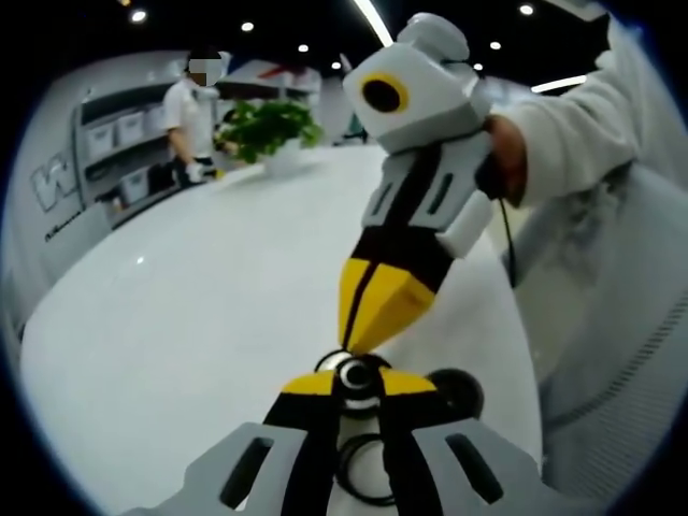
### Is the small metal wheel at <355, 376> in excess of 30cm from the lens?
Nope

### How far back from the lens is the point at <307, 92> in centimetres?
319.0cm

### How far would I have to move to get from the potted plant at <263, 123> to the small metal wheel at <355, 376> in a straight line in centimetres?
74.3cm

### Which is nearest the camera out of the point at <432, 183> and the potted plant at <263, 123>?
The point at <432, 183>

